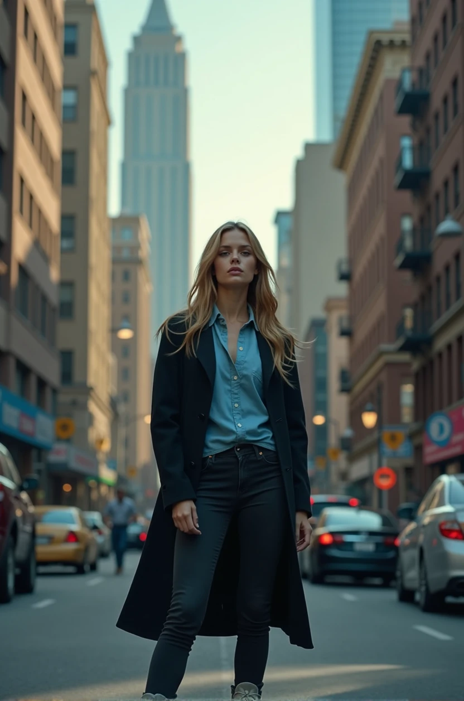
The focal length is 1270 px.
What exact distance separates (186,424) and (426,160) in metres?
45.6

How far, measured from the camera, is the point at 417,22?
5281 cm

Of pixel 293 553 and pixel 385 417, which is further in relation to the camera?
pixel 385 417

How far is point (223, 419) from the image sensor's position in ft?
15.8

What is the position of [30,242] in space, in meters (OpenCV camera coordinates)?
(-7.17, -3.84, 45.16)

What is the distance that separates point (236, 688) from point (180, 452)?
911 mm

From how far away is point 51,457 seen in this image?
5116 cm

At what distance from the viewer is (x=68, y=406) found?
237 ft

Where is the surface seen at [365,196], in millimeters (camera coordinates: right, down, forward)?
(7554, -8726, 72125)

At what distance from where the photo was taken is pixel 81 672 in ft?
27.7

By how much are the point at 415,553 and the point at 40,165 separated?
1408 inches

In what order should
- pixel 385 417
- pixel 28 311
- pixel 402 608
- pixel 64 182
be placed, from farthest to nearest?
pixel 64 182
pixel 385 417
pixel 28 311
pixel 402 608

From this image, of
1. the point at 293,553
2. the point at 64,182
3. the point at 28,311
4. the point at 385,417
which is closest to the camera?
the point at 293,553

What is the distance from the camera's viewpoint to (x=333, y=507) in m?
24.1

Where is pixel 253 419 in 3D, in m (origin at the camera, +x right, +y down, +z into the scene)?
(0.08, 0.26, 4.84)

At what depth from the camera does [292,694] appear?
7.37 m

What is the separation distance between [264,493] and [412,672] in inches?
168

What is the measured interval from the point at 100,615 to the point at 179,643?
921 cm

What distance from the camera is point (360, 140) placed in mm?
74000

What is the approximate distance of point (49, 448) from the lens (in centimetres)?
4403

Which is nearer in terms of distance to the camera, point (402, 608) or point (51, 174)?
point (402, 608)

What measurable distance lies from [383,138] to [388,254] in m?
6.00

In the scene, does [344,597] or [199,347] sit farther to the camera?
[344,597]
